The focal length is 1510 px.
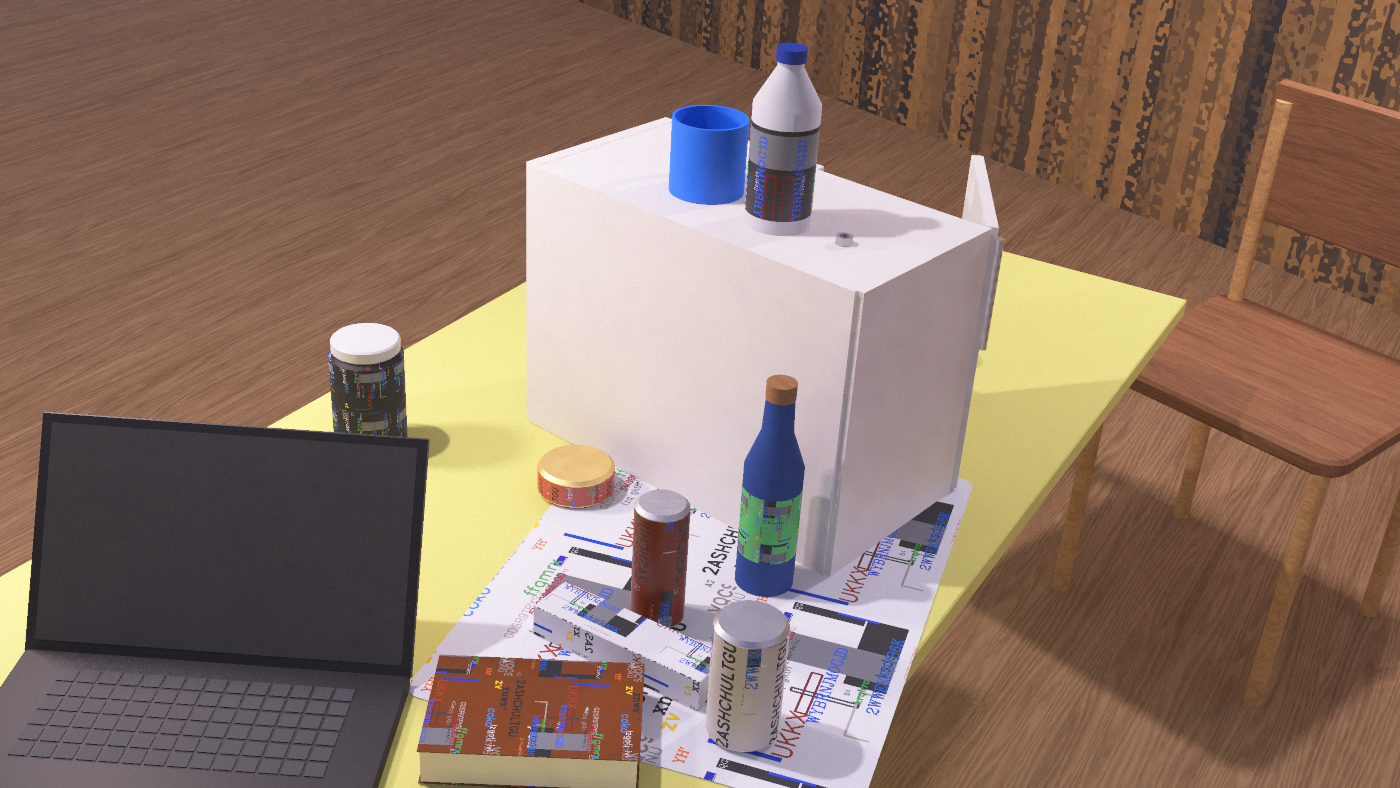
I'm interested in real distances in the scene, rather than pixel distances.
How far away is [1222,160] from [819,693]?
3.030m

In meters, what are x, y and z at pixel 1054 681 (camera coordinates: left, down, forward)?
(-0.572, 0.463, 2.438)

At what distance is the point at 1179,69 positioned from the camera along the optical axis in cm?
402.0

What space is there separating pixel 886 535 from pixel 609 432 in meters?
0.333

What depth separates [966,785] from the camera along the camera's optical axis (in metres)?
2.219

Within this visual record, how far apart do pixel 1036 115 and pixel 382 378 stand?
10.374 feet

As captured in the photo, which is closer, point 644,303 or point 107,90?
point 644,303

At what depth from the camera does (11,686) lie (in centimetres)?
133.0

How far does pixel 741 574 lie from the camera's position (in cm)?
152.8

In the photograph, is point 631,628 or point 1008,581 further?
point 1008,581

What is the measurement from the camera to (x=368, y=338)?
1.666 m

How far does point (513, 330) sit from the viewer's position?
2.012m

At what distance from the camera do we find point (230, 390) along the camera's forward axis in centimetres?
310.7

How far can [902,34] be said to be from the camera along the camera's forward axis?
4.707 metres

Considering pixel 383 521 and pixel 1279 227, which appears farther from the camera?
pixel 1279 227

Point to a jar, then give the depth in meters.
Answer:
[368,380], 1.649 meters

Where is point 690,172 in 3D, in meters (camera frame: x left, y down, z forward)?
(0.010, -0.229, 1.562)

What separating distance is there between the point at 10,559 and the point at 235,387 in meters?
0.661
